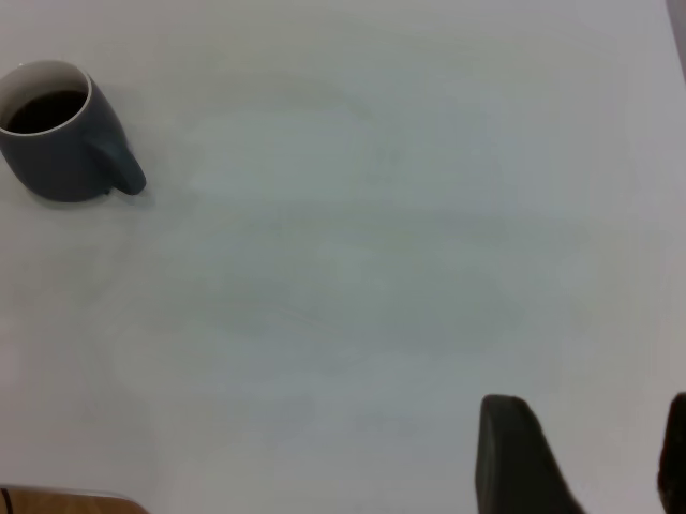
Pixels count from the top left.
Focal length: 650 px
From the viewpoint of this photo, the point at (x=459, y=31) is 65 cm away.
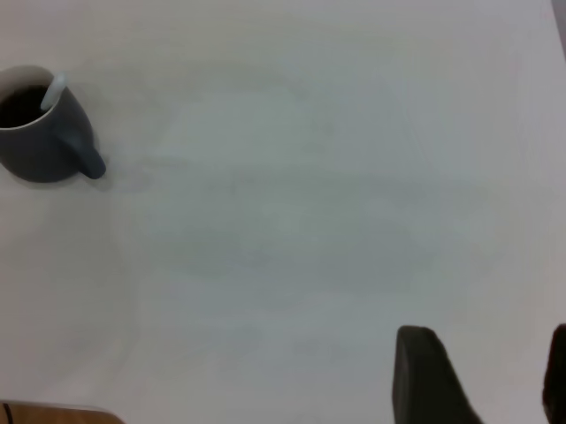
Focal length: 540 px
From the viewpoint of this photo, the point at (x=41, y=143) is 48 cm away.
